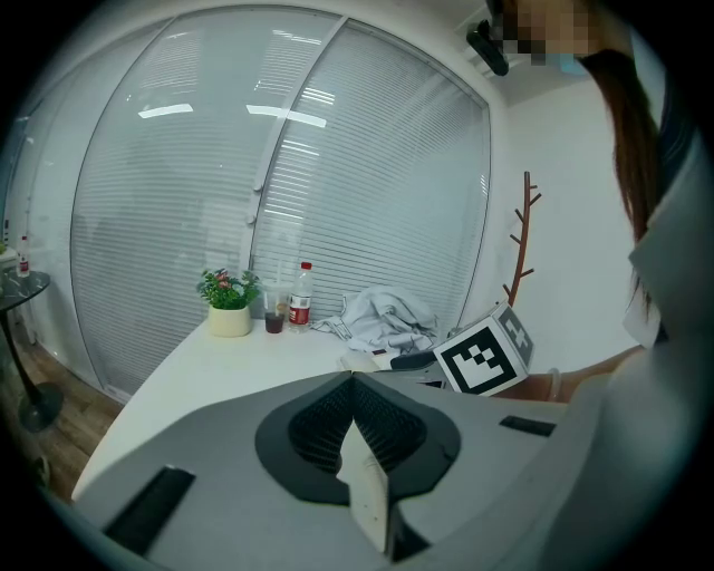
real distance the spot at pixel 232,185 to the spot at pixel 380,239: 22 inches.
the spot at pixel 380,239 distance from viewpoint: 25 inches.
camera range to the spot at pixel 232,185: 17 inches.
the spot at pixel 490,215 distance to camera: 31 inches.
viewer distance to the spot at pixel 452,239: 30 inches.
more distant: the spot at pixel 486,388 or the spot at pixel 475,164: The spot at pixel 475,164.
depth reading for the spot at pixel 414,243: 27 inches.
